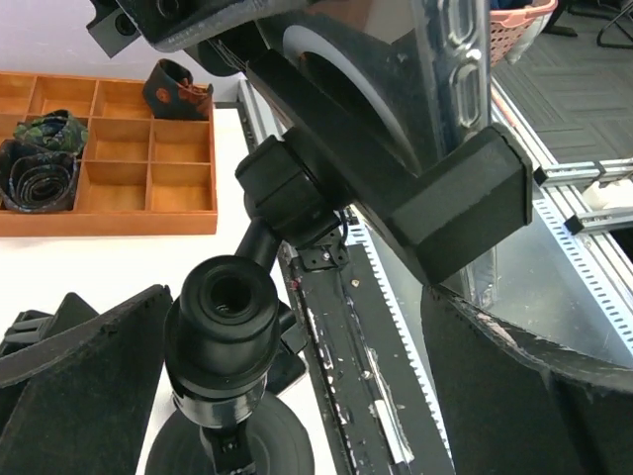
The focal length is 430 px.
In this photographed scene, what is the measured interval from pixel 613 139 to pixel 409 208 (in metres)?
3.025

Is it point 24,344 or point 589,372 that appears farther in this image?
point 24,344

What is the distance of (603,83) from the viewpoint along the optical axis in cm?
288.3

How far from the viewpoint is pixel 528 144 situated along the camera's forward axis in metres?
0.872

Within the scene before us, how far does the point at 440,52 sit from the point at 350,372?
0.503 metres

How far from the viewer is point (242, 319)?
0.325 feet

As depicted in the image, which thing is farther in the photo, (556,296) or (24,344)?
(556,296)

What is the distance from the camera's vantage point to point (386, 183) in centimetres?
7.9

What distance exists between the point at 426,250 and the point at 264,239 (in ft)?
0.147

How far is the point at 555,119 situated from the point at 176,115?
2505mm

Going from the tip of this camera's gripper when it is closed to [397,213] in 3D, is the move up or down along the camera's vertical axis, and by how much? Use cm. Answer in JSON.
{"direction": "up", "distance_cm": 2.3}

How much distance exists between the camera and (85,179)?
56.0 centimetres

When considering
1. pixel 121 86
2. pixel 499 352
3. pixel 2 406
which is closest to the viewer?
pixel 2 406

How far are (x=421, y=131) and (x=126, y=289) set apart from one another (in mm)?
518

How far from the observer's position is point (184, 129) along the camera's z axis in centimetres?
63.6

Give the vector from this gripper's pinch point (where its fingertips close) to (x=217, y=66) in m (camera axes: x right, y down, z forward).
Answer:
(-0.051, -0.120, 0.101)

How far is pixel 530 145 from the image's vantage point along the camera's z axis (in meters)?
0.872

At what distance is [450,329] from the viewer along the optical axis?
11.8cm

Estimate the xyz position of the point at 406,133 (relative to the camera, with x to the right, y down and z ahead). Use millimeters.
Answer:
(16, -19, 78)

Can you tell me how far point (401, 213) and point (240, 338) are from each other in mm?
48

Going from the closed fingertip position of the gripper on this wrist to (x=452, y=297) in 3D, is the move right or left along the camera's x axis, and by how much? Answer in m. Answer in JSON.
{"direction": "right", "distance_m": 0.046}

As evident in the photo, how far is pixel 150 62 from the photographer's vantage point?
0.688 meters

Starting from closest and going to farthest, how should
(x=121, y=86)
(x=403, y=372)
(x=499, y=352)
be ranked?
1. (x=499, y=352)
2. (x=403, y=372)
3. (x=121, y=86)

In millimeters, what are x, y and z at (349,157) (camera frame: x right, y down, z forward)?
(6, -16, 84)

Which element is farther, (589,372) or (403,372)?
(403,372)

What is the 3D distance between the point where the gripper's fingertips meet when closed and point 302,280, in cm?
43.8

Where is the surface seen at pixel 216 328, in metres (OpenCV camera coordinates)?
(-0.023, 0.021, 0.098)
